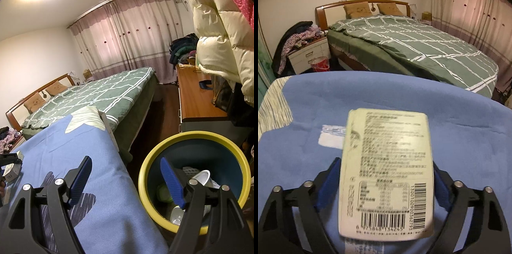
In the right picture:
**how far away is the pale carton box at (386, 171) from the green bed at (412, 45)**
975mm

**So how far away from us is the white paper strip at (331, 136) in this picture?**
Depth: 135mm.

**What's the extra depth of the nightstand at (308, 55) beyond the green bed at (412, 45)?**
Roughly 403mm.

**What's the length of the vector from the nightstand at (308, 55) to point (437, 158)?**
It's about 1817mm.

